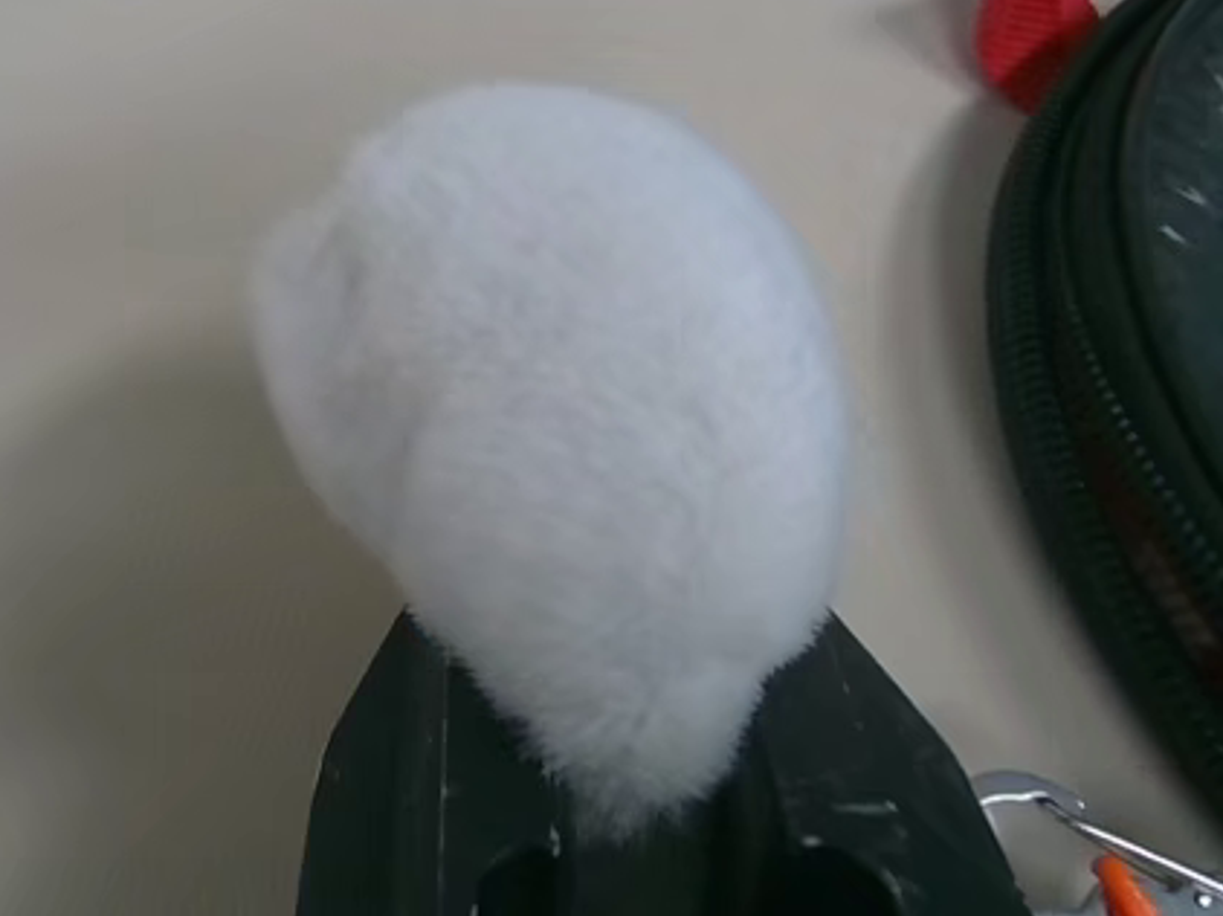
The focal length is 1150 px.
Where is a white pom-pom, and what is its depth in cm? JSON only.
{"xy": [549, 352], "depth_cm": 6.6}
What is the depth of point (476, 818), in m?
0.060
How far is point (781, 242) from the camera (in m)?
0.076
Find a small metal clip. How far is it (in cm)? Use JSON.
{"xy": [1195, 902], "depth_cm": 10.7}
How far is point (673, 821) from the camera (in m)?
0.064
